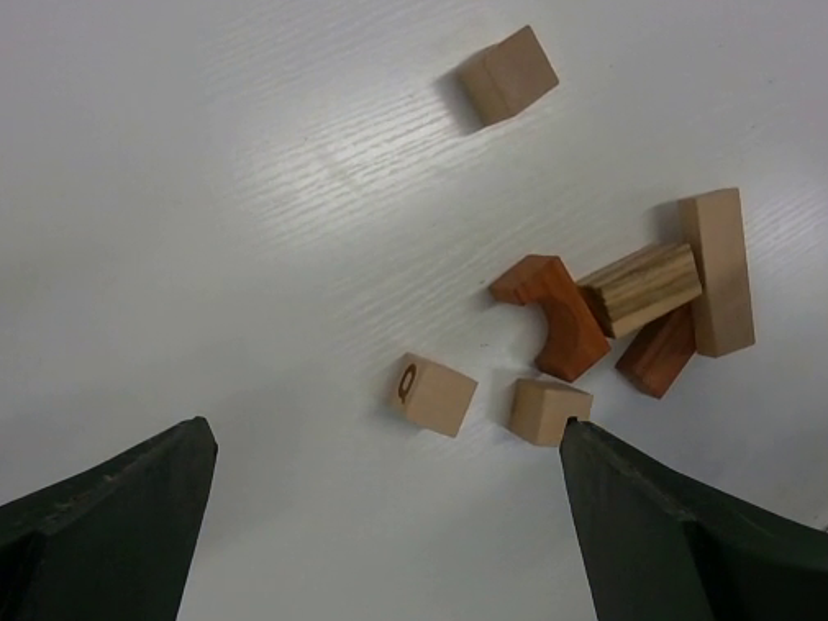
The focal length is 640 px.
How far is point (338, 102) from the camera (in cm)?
29.5
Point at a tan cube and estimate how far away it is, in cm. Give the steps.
Location: (510, 76)
Edge pixels: (471, 99), (546, 56)
Size in the image = √((546 − 471)² + (99 − 56)²) = 86 px
Physical size ≈ 3.9 cm
Depth = focal length × physical size ÷ size in the image = 640 × 3.9 ÷ 86 = 29.0 cm
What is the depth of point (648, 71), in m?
0.34
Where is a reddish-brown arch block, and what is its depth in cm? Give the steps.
Location: (540, 281)
Edge pixels: (518, 265), (584, 370)
Size in the image = √((584 − 518)² + (370 − 265)²) = 124 px
Physical size ≈ 6.4 cm
Depth = focal length × physical size ÷ size in the image = 640 × 6.4 ÷ 124 = 33.0 cm
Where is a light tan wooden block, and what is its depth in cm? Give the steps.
Location: (430, 392)
Edge pixels: (396, 381), (466, 409)
Size in the image = √((466 − 396)² + (409 − 381)²) = 75 px
Physical size ≈ 3.7 cm
Depth = focal length × physical size ÷ size in the image = 640 × 3.7 ÷ 75 = 31.6 cm
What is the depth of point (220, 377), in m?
0.30
